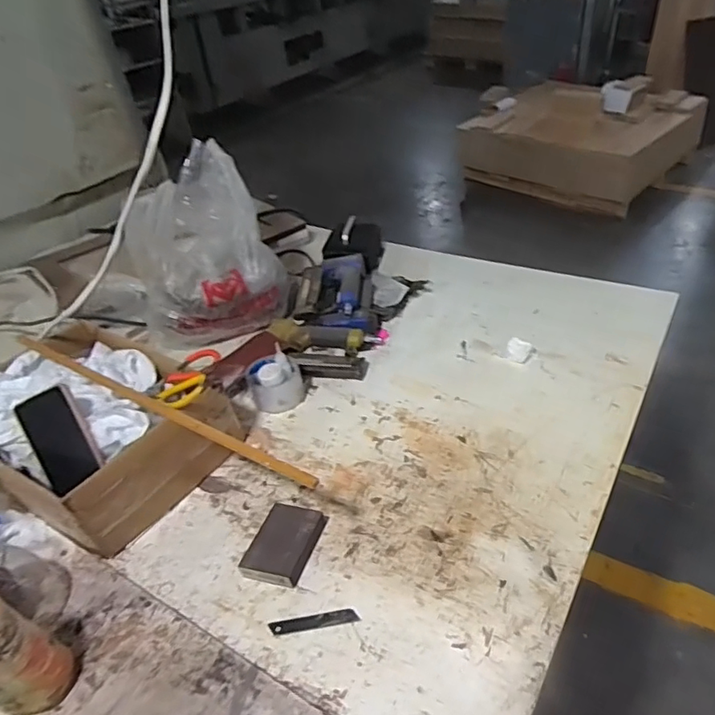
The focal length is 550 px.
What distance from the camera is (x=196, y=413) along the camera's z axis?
80.5 centimetres

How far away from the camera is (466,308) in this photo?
3.689ft

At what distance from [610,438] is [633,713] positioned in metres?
0.950

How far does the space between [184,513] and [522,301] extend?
0.748 metres

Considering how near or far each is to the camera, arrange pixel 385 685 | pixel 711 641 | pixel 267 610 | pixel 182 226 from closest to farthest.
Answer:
pixel 385 685
pixel 267 610
pixel 182 226
pixel 711 641

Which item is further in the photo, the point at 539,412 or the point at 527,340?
the point at 527,340

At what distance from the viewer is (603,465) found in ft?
2.372

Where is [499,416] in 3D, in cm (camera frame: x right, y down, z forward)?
(23.1, 10.0, 84.6)

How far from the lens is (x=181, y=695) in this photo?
56.2cm

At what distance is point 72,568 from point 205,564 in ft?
0.578

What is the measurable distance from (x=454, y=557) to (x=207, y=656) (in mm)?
303

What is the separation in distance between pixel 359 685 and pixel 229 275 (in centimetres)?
73.1

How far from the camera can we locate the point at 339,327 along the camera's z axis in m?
1.089

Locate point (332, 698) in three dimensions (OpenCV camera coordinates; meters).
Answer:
(-0.025, 0.360, 0.539)

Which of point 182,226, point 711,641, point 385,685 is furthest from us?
point 711,641

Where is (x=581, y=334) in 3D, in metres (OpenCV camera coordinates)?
(0.423, -0.039, 0.987)

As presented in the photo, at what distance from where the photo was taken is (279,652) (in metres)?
0.595

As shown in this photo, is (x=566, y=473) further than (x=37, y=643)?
Yes

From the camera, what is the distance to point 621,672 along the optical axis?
128.2 centimetres

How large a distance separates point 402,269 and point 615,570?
1104 millimetres

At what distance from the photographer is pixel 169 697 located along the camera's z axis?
56.4cm

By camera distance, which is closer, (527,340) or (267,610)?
(267,610)

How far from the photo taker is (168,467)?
0.780 metres
